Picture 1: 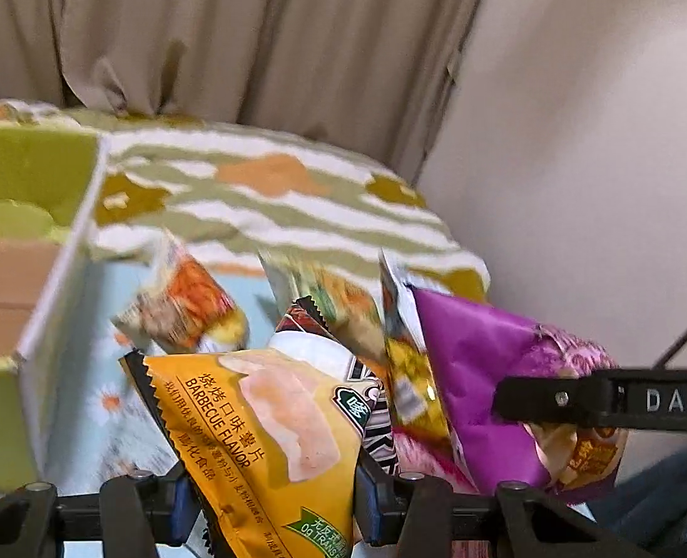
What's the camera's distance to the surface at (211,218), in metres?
0.880
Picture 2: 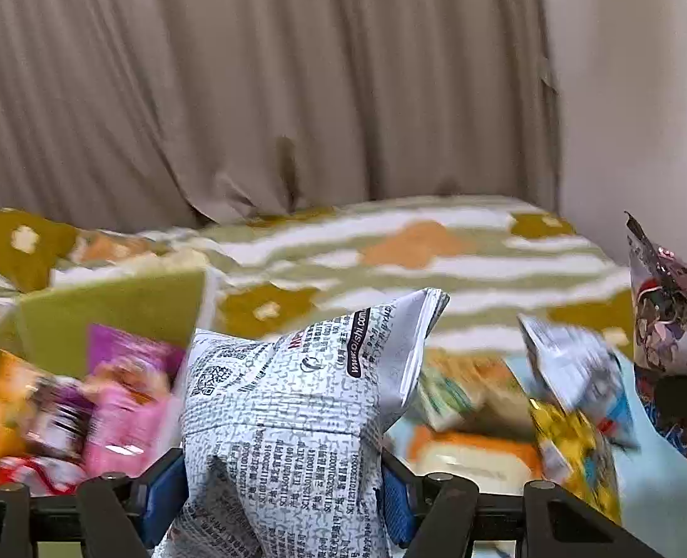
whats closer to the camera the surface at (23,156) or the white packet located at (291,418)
white packet located at (291,418)
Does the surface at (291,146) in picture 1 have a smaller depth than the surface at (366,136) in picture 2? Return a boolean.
true
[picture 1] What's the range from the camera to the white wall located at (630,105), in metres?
0.852
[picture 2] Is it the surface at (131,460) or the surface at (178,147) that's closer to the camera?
surface at (131,460)
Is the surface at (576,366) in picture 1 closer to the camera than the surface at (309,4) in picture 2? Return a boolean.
true
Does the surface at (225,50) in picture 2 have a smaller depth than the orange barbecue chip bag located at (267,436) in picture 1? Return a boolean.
false
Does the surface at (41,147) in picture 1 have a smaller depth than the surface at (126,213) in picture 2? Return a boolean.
true
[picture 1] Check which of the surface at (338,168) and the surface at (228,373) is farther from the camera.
surface at (338,168)
